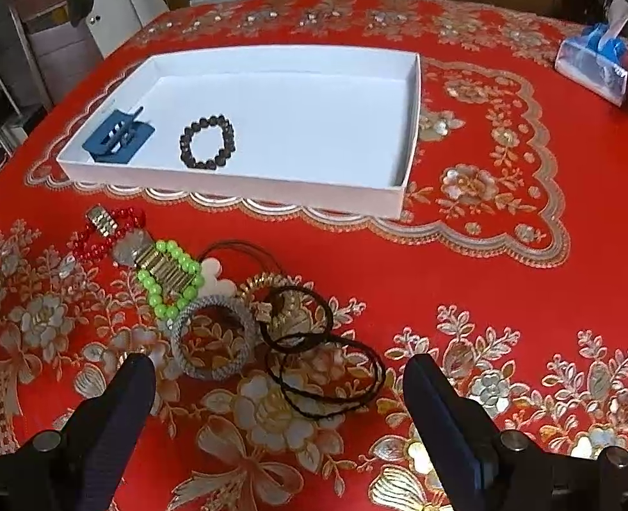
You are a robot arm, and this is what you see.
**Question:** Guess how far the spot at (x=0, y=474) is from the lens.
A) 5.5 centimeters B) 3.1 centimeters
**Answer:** A)

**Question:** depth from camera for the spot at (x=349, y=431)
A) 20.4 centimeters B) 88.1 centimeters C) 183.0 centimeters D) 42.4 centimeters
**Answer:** A)

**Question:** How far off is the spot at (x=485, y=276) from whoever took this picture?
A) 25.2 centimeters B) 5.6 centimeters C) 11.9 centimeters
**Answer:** A)

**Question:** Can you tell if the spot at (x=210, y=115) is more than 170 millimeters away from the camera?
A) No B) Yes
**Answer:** B)

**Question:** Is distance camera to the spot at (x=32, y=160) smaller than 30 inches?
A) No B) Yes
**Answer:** B)

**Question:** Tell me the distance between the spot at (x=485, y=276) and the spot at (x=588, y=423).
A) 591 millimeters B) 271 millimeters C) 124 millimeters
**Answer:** C)

